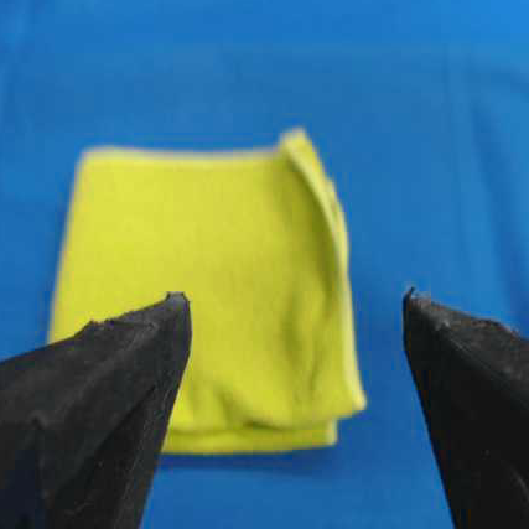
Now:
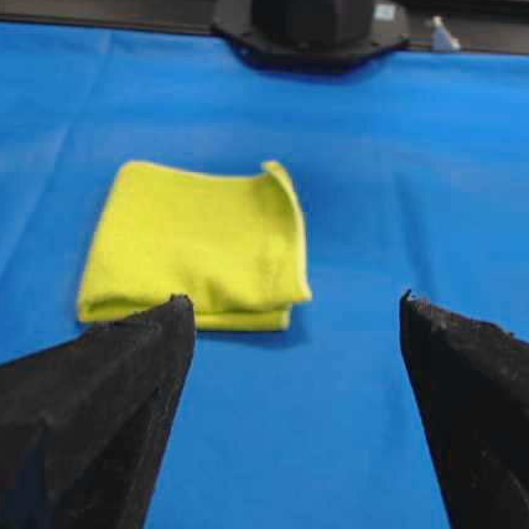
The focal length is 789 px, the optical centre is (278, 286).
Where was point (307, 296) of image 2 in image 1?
[360, 405]
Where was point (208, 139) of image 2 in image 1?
[202, 72]
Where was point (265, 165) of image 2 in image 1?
[284, 143]
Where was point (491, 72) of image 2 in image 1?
out of view
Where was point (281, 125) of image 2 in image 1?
[304, 31]
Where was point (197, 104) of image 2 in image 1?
[182, 4]
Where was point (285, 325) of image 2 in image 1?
[331, 441]
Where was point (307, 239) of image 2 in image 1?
[354, 256]
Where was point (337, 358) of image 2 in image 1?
[410, 488]
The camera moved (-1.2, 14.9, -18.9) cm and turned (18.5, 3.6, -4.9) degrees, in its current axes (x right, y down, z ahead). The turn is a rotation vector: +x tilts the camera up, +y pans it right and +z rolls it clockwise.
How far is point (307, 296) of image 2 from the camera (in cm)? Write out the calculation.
Same point in image 1: (360, 405)
Lens distortion: small
With the camera's turn undone = (360, 405) rotated by (-18.5, -3.6, 4.9) degrees = (293, 693)
Parallax in y = 693 − 296 = 397 px
Pixels from centre = 693 − 286 = 407 px
Depth = (focal length × move down − pixels from centre × move ahead) / parallax = (789 × 14.9 − 407 × (-18.9)) / 397 = (11756.1 − (-7692.3)) / 397 = 19448.4 / 397 = 49.0 cm
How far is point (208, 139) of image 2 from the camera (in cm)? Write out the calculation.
Same point in image 1: (202, 72)
Lens distortion: small
With the camera's turn undone = (202, 72) rotated by (-18.5, -3.6, 4.9) degrees = (162, 323)
Parallax in y = 323 − 139 = 184 px
Pixels from centre = 323 − 286 = 37 px
Depth = (focal length × move down − pixels from centre × move ahead) / parallax = (789 × 14.9 − 37 × (-18.9)) / 184 = (11756.1 − (-699.3)) / 184 = 12455.4 / 184 = 67.7 cm
